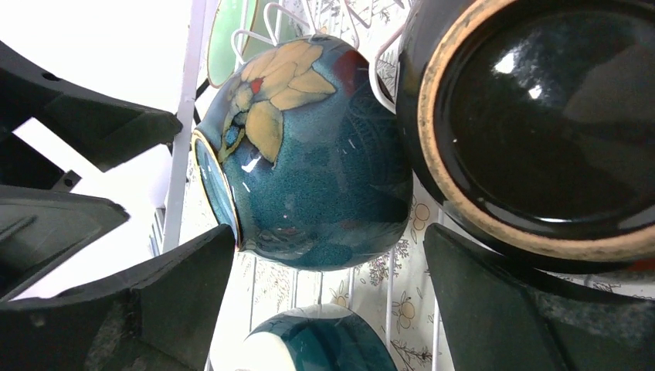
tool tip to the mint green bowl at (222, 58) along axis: 25.7 centimetres
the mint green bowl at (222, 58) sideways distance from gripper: left by 11.7 centimetres
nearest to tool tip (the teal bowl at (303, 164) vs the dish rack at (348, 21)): the teal bowl
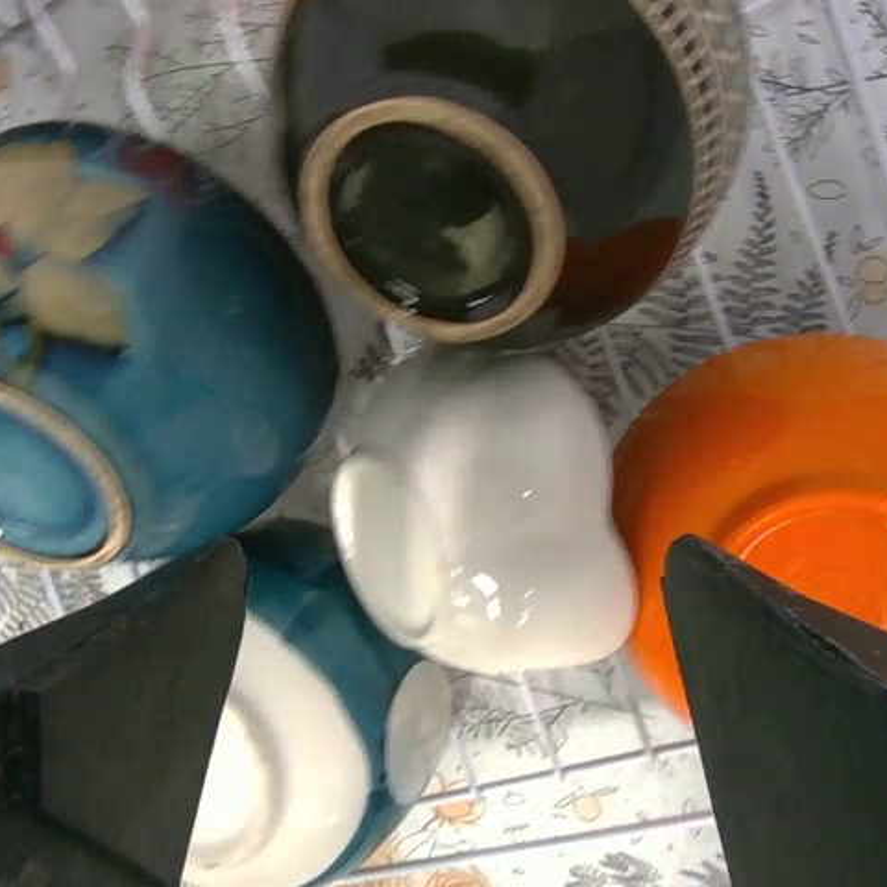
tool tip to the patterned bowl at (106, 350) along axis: 4.6 centimetres
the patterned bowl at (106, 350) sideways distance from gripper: left by 7.6 centimetres
